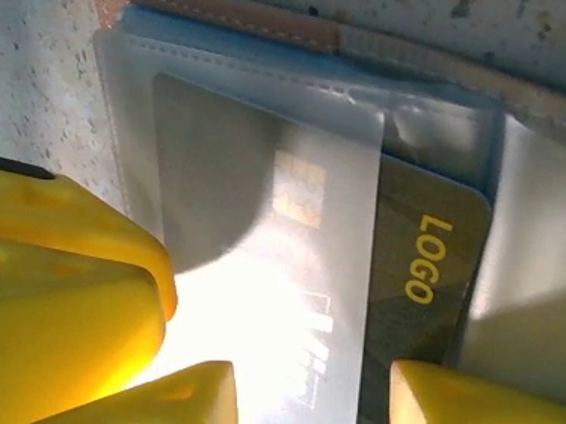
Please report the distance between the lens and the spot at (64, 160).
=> Around 18 cm.
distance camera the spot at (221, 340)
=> Around 13 cm.
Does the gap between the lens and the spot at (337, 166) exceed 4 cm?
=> Yes.
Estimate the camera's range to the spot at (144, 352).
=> Around 10 cm.
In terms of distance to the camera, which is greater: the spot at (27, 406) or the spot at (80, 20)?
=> The spot at (80, 20).
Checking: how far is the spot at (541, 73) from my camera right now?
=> Around 6 cm.
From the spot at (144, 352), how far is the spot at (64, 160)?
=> Around 10 cm.
